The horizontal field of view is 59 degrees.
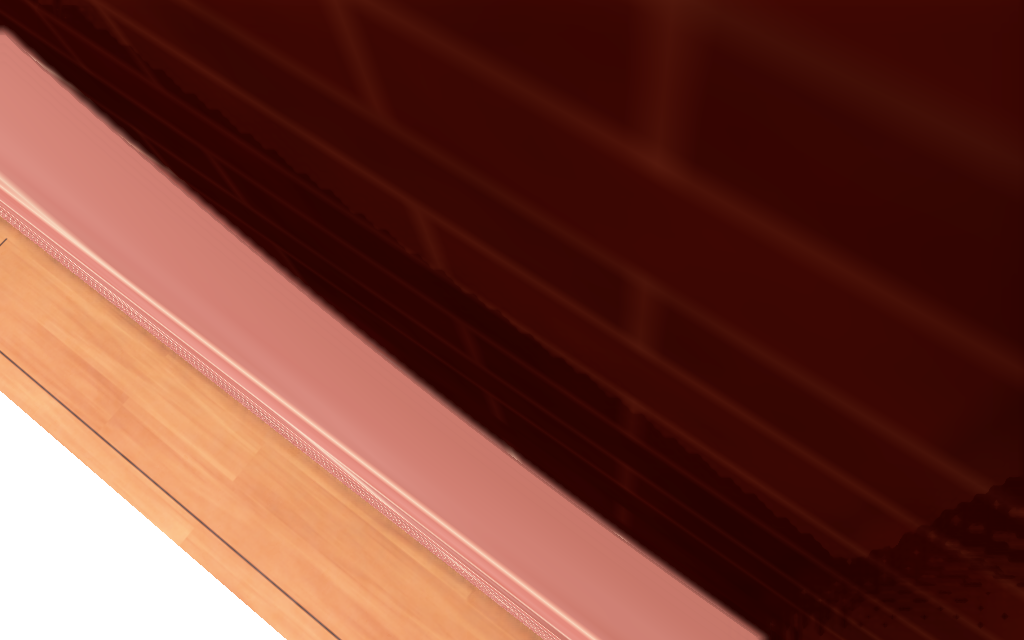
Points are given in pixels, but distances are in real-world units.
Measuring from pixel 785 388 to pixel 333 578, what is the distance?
2144 millimetres

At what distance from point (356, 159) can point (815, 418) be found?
24.0 cm

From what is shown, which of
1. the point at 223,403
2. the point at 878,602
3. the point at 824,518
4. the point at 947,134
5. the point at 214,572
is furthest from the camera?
the point at 223,403

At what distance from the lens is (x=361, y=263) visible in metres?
0.622

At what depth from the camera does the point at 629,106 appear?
243 mm

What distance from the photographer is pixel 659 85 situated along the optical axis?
0.227m

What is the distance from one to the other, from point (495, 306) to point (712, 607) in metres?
0.474

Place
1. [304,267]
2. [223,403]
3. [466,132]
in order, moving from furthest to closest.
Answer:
[223,403] → [304,267] → [466,132]

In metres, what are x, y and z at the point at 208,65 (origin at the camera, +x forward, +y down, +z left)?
(0.466, -0.130, 0.155)

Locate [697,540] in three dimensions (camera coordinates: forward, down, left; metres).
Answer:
(0.664, 0.160, -0.135)

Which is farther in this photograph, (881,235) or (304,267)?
(304,267)

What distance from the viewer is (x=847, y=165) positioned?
20.6 centimetres

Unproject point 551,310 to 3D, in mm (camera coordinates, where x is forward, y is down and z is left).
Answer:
(435, -5, -19)

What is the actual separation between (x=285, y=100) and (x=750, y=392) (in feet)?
0.825

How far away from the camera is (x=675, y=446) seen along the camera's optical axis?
19.38 inches

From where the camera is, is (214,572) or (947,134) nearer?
(947,134)

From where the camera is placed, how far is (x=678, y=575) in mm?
857

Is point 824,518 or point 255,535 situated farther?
point 255,535

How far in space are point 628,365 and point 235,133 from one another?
28.4cm

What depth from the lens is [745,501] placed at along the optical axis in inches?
19.41

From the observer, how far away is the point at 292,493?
2.400 metres

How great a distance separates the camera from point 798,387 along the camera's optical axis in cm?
32.4

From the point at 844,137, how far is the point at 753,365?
0.483 ft
